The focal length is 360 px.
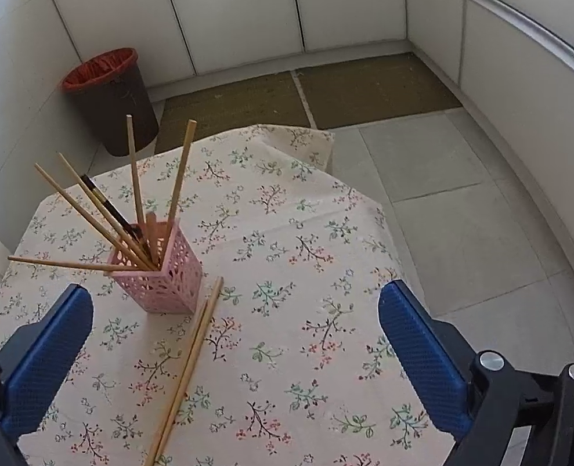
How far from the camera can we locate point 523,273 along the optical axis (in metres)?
0.65

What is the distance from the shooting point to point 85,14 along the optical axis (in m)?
0.89

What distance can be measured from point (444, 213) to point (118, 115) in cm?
95.5

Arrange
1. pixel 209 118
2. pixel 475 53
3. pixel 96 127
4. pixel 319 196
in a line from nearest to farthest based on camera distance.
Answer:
pixel 319 196
pixel 475 53
pixel 96 127
pixel 209 118

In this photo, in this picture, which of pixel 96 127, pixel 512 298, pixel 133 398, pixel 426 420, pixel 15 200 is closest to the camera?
pixel 426 420

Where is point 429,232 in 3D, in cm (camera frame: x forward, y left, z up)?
(75.3, -31.7, -0.5)

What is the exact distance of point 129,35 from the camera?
99.8cm

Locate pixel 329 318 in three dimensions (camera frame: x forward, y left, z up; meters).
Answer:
(0.396, -0.050, -0.097)

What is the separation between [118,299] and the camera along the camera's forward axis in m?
0.44

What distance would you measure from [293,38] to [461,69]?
1.941 ft

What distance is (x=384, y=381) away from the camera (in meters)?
0.34

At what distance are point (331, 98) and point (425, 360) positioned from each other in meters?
1.13

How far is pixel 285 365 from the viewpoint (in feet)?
1.21

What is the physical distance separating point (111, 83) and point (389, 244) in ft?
2.85

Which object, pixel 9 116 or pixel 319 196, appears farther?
pixel 9 116

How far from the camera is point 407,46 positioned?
1.20 metres

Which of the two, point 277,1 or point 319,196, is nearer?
point 319,196

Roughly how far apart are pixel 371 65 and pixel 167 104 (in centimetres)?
79.1

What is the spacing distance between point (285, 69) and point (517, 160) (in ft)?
2.89

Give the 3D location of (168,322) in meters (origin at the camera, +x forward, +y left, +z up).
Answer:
(0.416, 0.143, -0.114)

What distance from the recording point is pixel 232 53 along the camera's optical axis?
1133 mm

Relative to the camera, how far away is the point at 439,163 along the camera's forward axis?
0.87m

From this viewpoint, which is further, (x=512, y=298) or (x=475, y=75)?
(x=475, y=75)
